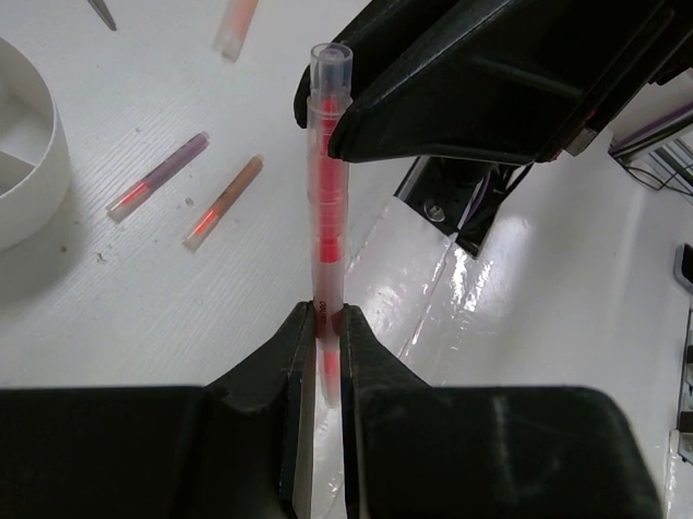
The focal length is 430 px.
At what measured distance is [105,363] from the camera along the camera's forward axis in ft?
1.07

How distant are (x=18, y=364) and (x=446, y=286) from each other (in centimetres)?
39.4

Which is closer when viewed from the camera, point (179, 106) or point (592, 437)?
point (592, 437)

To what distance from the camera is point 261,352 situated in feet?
0.32

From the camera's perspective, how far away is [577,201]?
0.63m

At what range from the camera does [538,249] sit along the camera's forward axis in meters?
0.56

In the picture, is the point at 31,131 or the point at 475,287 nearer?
the point at 31,131

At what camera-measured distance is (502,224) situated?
1.797 feet

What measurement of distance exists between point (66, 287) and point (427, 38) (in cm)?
34.6

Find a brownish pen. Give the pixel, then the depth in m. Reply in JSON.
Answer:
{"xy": [225, 202], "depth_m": 0.405}

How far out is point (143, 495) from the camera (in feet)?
0.10

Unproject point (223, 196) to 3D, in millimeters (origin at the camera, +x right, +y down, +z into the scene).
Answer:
(-117, -59, 406)

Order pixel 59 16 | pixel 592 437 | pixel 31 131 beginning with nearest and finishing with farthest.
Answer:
pixel 592 437
pixel 31 131
pixel 59 16

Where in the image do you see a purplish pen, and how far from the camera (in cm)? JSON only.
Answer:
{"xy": [158, 176], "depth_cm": 38.7}

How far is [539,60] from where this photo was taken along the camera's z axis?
0.11m

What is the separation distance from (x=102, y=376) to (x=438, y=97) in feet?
1.09

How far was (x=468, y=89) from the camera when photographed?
102 mm

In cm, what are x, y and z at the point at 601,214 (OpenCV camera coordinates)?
(38.7, -6.9, 64.0)

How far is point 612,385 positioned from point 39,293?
0.63 m
